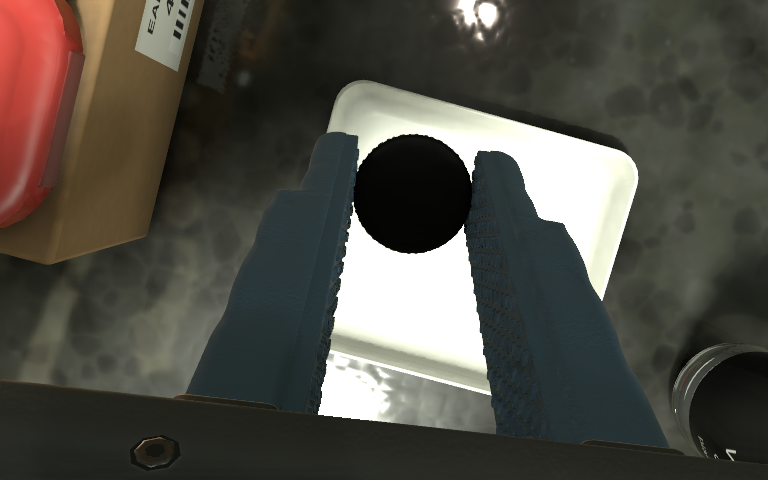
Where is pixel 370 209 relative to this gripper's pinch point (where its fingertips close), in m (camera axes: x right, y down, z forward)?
(-0.012, 0.008, -0.010)

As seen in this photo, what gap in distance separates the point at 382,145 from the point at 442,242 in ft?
0.102

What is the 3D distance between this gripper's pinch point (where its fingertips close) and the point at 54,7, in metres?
0.143

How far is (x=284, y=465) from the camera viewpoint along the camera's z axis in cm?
7.2

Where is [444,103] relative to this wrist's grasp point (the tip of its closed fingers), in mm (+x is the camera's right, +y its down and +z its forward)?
(22, -52, 160)

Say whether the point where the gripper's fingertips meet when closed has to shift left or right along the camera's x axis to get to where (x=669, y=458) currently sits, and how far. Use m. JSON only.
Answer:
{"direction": "right", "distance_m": 0.023}

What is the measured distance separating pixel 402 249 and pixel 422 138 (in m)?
0.030

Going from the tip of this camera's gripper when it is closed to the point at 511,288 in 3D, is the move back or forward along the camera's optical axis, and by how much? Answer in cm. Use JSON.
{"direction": "back", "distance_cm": 7.2}

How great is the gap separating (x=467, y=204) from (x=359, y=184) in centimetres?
3.0

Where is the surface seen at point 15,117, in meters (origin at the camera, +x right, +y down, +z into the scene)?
(-0.127, -0.042, 0.252)

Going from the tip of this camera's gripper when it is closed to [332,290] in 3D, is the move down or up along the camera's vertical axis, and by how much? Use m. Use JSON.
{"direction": "down", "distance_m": 0.025}

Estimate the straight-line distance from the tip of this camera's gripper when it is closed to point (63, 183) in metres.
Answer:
0.143

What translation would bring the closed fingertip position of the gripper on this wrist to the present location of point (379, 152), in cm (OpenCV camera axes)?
(-0.9, -0.7, -1.1)

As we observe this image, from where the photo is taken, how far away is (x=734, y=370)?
0.355m

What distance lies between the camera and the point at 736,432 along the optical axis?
32.6cm

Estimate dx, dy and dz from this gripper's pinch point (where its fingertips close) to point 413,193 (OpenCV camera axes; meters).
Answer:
(0.000, 0.004, -0.010)

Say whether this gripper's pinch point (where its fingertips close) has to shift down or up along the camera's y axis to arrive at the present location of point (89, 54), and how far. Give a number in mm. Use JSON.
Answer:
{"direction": "up", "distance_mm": 51}

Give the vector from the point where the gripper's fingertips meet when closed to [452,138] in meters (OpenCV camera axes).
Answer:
(0.028, -0.038, 0.181)

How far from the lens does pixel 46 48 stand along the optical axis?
250mm

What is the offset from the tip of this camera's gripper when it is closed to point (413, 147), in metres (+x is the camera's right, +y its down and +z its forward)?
(0.000, -0.008, -0.011)
